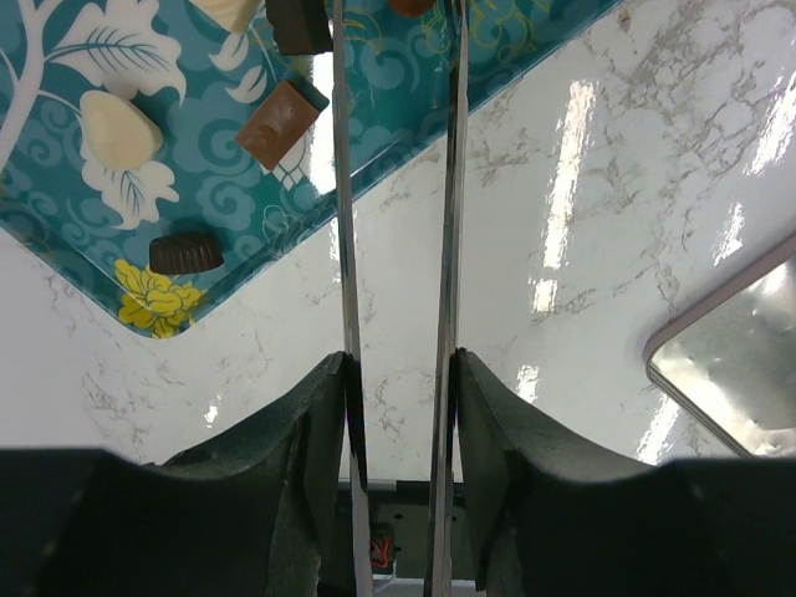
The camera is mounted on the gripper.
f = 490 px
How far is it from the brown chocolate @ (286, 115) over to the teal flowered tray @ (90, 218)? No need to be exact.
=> roughly 127 millimetres
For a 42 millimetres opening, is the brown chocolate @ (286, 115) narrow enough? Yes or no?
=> yes
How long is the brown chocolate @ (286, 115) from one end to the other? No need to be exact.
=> 34 millimetres end to end.
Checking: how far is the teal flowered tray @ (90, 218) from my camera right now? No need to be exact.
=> 253 millimetres from the camera.
